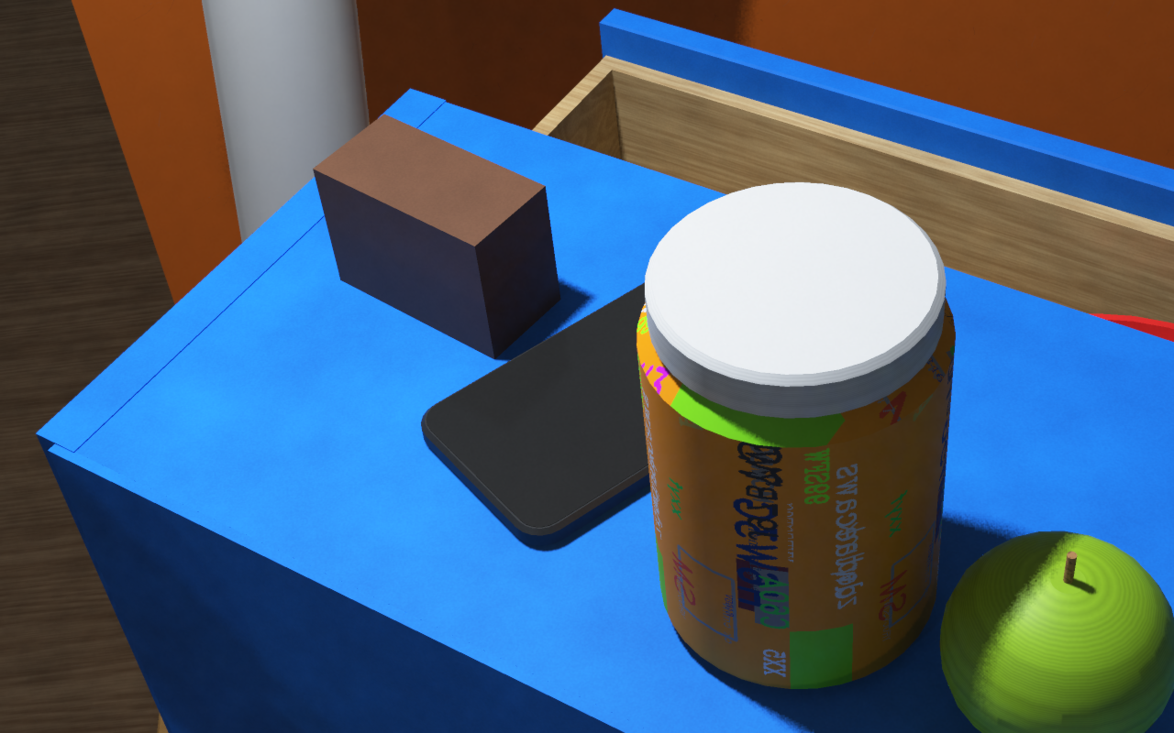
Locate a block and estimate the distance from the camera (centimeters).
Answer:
[440, 234], 60.1 centimeters

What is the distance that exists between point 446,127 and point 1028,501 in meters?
0.284

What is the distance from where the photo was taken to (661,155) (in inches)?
32.40

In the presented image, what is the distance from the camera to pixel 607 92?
2.653 ft

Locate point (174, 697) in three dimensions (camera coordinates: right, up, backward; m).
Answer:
(-0.159, -0.128, -0.708)

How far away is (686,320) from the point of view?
1.479 feet

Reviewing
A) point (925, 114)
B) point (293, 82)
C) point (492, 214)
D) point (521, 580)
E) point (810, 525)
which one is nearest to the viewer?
point (810, 525)

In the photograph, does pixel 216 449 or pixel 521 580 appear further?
pixel 216 449

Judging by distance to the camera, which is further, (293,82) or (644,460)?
(293,82)

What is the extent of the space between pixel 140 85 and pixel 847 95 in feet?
2.458

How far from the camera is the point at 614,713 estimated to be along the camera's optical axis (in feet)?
1.716

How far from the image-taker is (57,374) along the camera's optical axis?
2.520 metres

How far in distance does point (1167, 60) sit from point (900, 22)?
0.713 feet

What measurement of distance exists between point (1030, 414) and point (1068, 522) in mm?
46

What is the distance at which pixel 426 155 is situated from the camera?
62.8 centimetres

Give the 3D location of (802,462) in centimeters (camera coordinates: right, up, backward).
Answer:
(5.3, -2.3, -44.8)

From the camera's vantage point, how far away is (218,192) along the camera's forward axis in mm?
1428

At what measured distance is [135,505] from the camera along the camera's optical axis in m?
0.606
